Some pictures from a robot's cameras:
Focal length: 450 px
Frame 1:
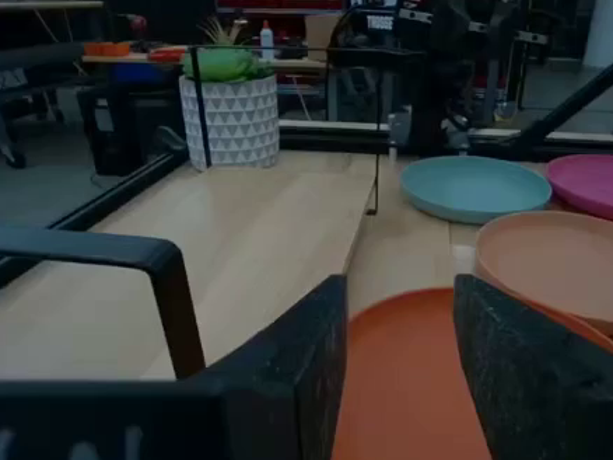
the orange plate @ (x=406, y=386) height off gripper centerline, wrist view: down 14.7 cm
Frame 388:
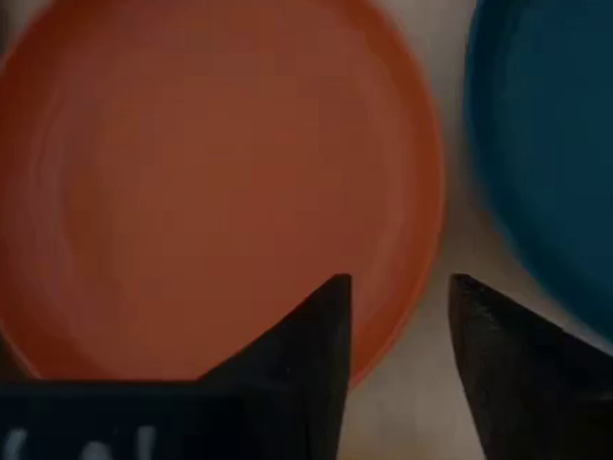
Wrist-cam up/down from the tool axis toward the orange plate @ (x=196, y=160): up
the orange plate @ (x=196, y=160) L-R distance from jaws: left 8.5 cm
